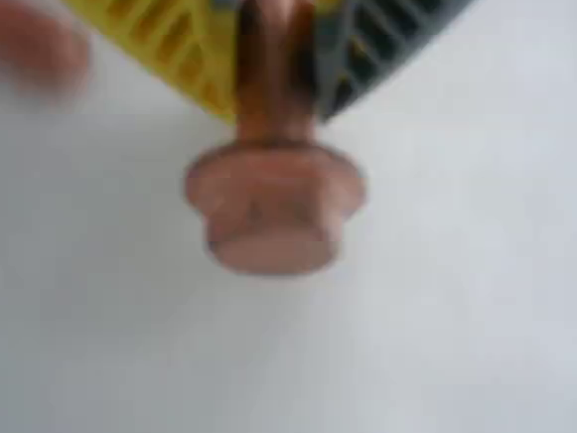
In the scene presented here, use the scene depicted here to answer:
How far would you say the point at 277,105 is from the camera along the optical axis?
0.278 feet

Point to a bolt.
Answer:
(274, 210)

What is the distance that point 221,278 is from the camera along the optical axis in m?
0.155

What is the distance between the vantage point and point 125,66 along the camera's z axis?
128mm

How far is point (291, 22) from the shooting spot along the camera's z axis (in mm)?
90

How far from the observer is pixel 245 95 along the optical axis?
0.286ft
